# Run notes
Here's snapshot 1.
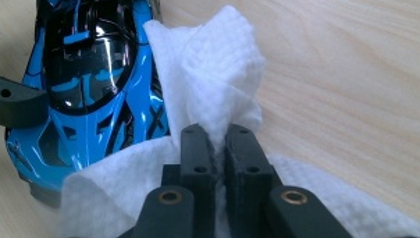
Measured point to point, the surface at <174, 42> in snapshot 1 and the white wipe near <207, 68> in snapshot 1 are 2.1 cm apart.
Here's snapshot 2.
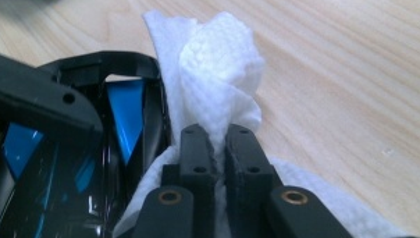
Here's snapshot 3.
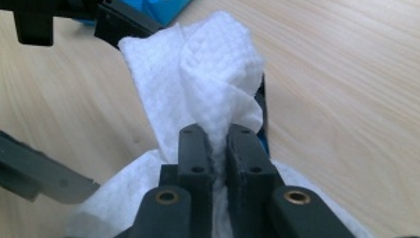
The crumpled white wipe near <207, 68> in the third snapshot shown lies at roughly 9.0 cm from the camera.
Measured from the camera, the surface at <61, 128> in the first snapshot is 11.3 cm away.
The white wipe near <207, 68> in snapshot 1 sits 8.9 cm from the camera.
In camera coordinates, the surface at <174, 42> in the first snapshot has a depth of 10.3 cm.
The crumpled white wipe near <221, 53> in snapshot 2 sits 9.3 cm from the camera.
